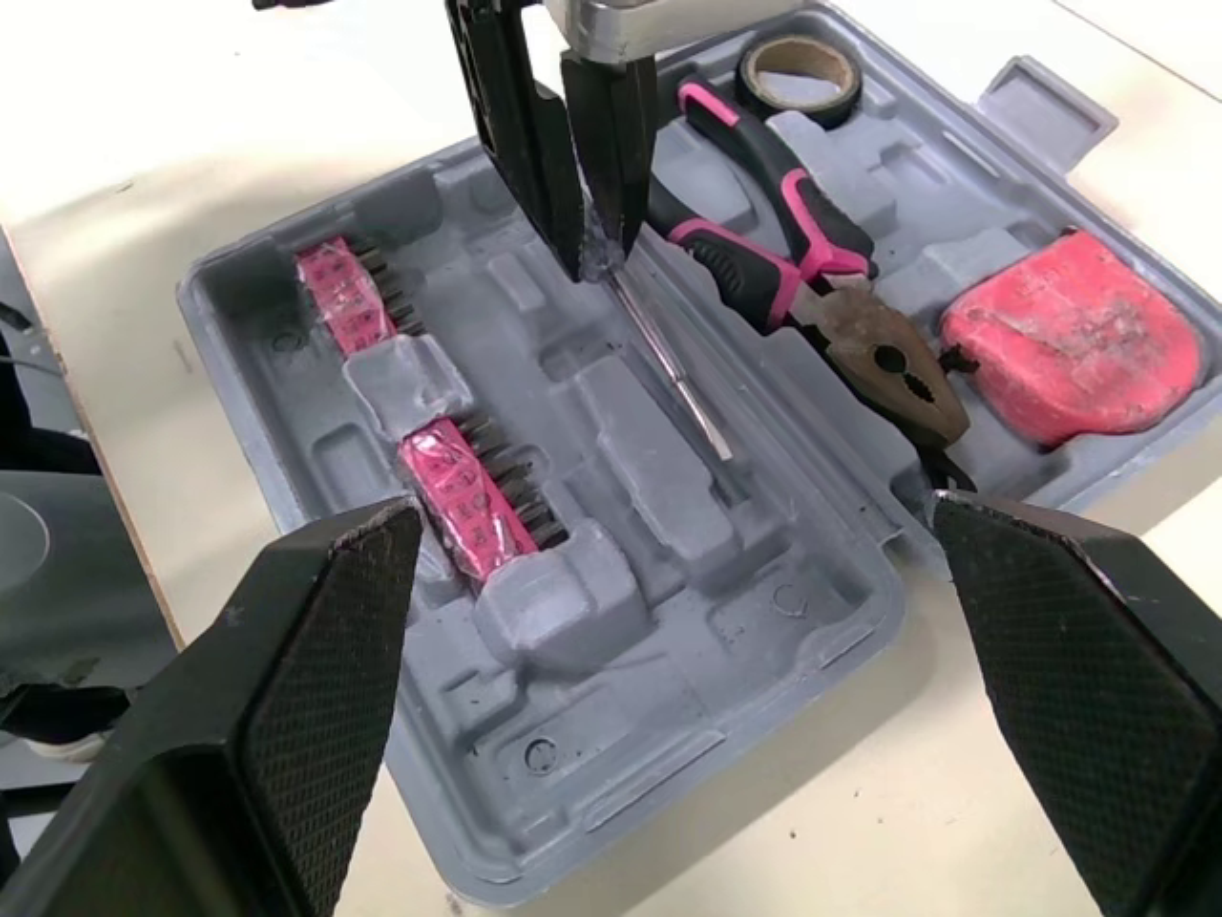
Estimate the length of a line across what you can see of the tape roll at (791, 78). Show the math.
Physical span ~ 4.3 cm
Opposite edges: (740, 69), (860, 90)
Span in pixels = sqrt((860 - 740)**2 + (90 - 69)**2) = 122 px
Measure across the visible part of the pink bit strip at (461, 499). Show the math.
Physical span ~ 1.7 cm
Opposite edges: (435, 516), (492, 481)
Span in pixels = sqrt((492 - 435)**2 + (516 - 481)**2) = 67 px
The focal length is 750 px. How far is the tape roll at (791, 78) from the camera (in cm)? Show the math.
Depth = focal length * physical span / span in pixels = 750 * 4.3 / 122 = 26.4 cm
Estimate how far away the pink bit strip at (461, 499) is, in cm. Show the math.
Depth = focal length * physical span / span in pixels = 750 * 1.7 / 67 = 19.0 cm
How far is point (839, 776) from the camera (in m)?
0.172
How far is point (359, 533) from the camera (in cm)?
8.1
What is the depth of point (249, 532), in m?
0.204
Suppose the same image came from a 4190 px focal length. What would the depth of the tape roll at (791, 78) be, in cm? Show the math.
Depth = focal length * physical span / span in pixels = 4190 * 4.3 / 122 = 147.7 cm
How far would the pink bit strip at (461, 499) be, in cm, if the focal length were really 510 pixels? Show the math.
Depth = focal length * physical span / span in pixels = 510 * 1.7 / 67 = 12.9 cm
